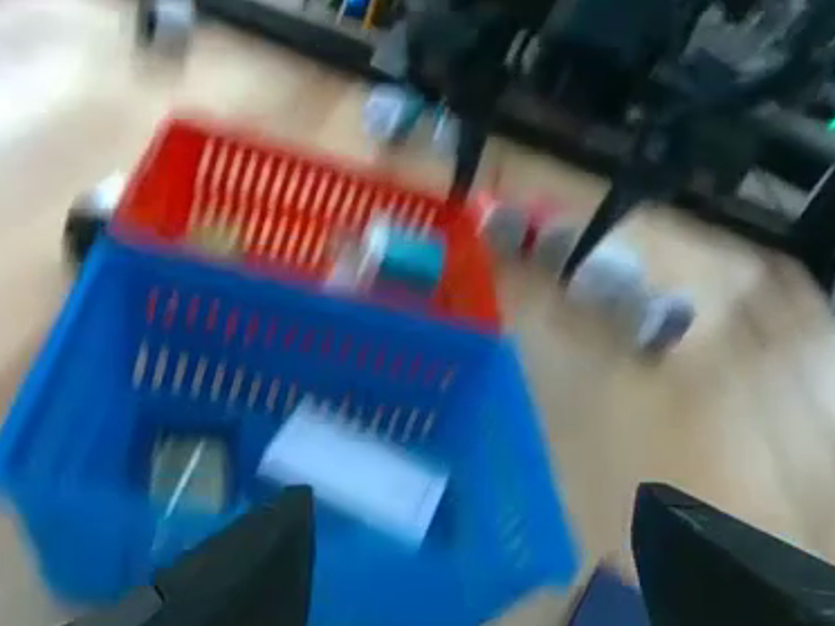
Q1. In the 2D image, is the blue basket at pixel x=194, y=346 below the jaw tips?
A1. No.

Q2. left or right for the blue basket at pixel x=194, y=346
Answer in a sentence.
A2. Horizontally, the blue basket at pixel x=194, y=346 is offset from the gripper to the left.

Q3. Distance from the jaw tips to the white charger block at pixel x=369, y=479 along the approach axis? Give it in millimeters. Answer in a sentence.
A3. Moving straight along its axis, the tool tip reaches the level of the white charger block at pixel x=369, y=479 after 131 mm.

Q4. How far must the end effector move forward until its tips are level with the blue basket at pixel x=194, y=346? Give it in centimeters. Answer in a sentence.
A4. The approach-axis offset between the TCP and the blue basket at pixel x=194, y=346 is 15.6 cm.

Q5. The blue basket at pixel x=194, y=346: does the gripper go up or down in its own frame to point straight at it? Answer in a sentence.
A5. For pointing at the blue basket at pixel x=194, y=346, the required vertical shift in the gripper frame is down.

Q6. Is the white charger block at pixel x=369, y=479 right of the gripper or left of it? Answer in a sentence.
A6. Horizontally, the white charger block at pixel x=369, y=479 is offset from the gripper to the left.

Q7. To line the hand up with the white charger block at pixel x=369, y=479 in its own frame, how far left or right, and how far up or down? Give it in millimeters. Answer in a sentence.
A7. To center the white charger block at pixel x=369, y=479 on the tool axis, the gripper moves 26 mm to the left and 61 mm down.

